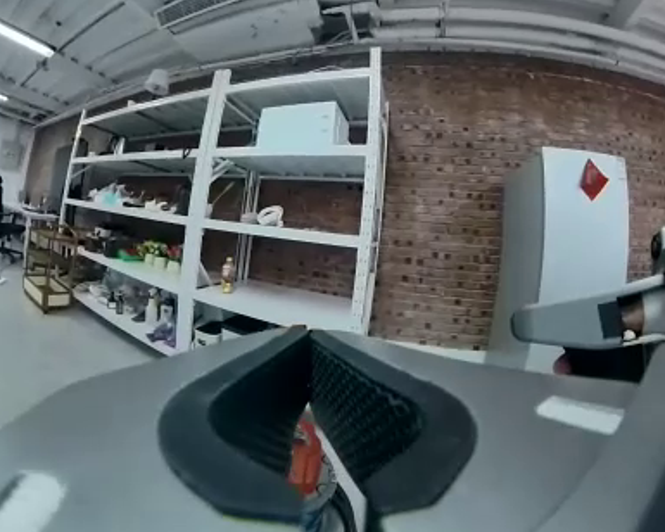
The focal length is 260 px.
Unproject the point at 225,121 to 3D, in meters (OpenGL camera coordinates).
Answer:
(-0.869, 1.152, -1.780)

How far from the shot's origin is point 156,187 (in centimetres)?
220.2

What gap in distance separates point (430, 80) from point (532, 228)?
1.294m

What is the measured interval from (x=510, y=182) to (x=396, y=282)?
3.209 ft

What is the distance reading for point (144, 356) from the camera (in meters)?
1.589

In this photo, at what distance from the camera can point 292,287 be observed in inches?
75.00

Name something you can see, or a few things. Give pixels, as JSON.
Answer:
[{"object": "red vacuum cleaner", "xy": [303, 462]}]

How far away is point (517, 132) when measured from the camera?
58.71 inches

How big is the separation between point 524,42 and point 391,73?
1027mm

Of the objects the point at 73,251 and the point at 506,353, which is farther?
the point at 73,251

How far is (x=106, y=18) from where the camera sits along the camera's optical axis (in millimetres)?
1221

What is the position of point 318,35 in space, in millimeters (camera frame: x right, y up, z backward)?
(-65, 1777, -1525)

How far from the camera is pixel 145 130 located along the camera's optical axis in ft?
6.477

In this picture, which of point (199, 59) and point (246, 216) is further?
point (199, 59)

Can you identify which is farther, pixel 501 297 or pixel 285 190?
pixel 285 190

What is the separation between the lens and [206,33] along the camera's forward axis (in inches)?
55.58

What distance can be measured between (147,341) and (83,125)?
231.4 centimetres

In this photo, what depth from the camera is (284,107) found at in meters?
1.223
